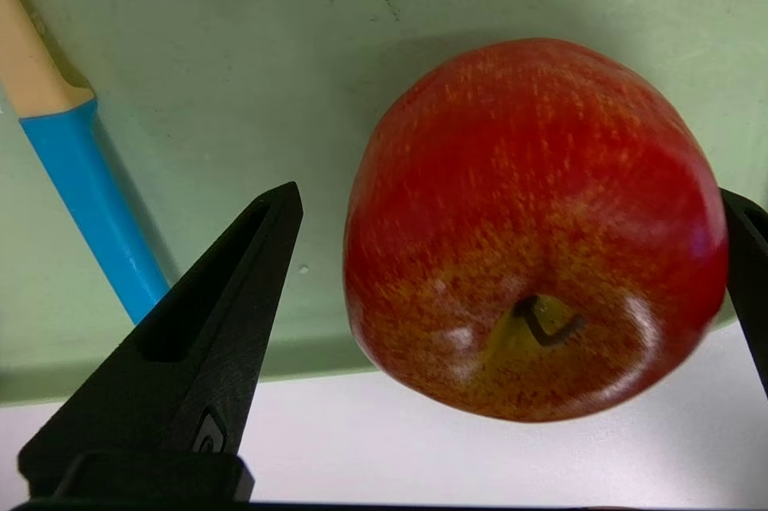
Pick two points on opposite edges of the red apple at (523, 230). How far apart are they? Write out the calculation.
Physical size ≈ 6.3 cm
Opposite edges: (345, 230), (726, 230)
Size in the image = 726 - 345 = 381 px
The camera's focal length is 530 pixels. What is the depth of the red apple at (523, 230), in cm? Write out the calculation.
Distance from the camera = focal length * physical size / size in the image = 530 * 6.3 / 381 = 8.8 cm
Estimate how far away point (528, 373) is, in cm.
10.2
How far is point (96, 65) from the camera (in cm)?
13.1
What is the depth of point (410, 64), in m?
0.13
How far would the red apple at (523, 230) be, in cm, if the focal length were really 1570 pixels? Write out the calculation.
Distance from the camera = focal length * physical size / size in the image = 1570 * 6.3 / 381 = 26.0 cm
